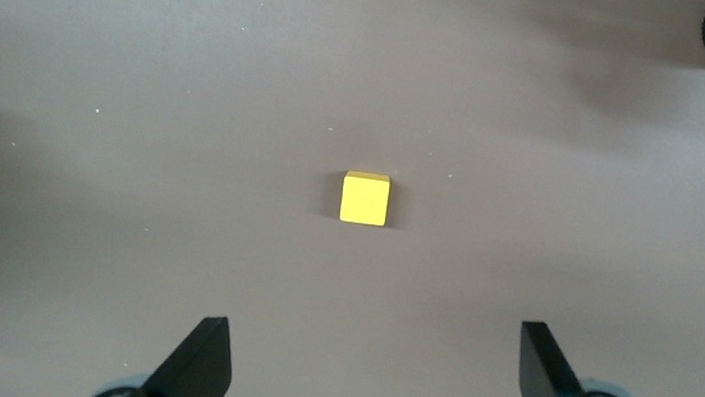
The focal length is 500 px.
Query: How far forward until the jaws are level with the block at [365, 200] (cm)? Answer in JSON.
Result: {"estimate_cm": 37.6}
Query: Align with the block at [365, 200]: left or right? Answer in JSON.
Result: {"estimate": "left"}
